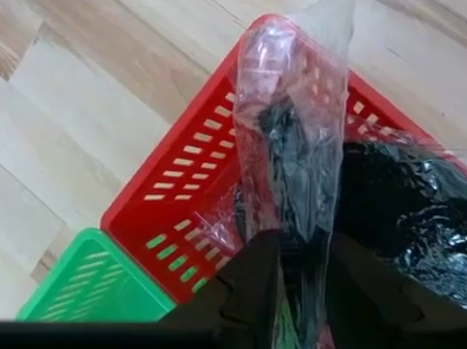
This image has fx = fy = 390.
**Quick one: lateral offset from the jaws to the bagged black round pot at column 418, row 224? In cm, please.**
right: 4.6 cm

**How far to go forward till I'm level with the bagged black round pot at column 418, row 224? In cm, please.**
about 2.8 cm

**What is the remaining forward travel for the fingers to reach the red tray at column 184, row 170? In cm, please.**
about 6.4 cm

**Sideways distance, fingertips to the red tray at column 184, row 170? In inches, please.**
left: 1.8 in

